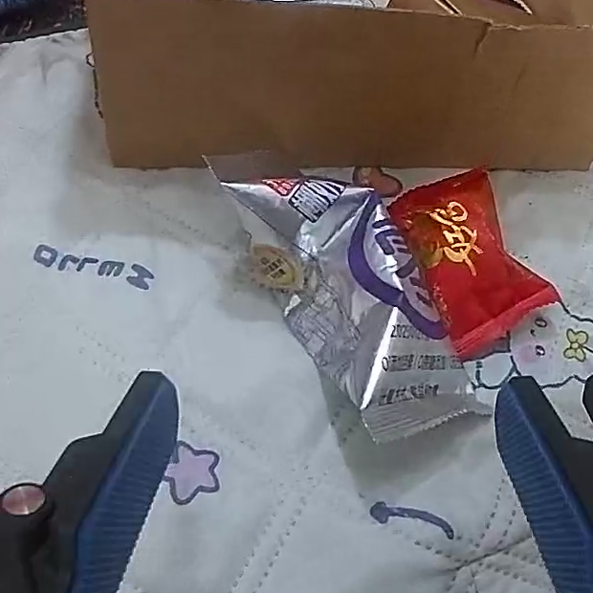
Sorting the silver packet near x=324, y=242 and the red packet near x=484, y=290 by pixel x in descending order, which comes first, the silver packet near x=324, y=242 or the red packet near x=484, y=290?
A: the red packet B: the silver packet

A

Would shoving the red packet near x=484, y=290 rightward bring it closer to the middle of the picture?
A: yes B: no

B

